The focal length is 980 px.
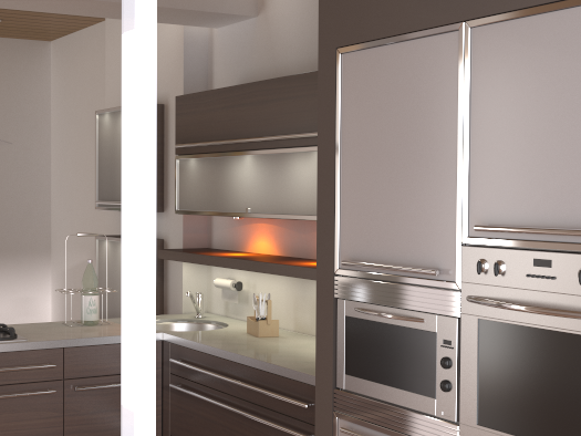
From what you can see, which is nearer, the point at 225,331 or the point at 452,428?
the point at 452,428

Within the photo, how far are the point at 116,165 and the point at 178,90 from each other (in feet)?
2.06

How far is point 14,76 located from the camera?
715 centimetres

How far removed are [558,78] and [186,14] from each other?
2584mm

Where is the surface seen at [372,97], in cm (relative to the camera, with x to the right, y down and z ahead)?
(26, -39, 321)

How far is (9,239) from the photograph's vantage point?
23.5ft

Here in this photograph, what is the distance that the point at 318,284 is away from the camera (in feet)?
11.3

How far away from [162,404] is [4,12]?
2937 mm

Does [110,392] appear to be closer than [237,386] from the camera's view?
No

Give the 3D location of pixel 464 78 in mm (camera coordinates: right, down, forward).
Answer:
(489, -398, 2865)

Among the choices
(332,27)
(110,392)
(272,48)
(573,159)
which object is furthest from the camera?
(272,48)

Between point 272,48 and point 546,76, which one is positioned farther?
point 272,48

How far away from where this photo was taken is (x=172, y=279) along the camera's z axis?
5345 millimetres

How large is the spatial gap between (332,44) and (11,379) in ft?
6.59

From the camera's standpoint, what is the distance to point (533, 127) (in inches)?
105

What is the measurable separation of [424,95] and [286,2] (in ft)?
6.02

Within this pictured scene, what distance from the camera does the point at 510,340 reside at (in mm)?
2719

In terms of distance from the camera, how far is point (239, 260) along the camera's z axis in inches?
176

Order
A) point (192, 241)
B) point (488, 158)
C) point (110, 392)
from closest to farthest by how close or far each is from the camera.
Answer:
point (488, 158) < point (110, 392) < point (192, 241)

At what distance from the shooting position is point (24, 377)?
164 inches

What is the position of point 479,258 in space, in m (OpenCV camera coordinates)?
(0.52, 0.11, 2.80)

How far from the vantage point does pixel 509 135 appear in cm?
273

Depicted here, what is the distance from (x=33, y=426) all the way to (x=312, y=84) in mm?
1898
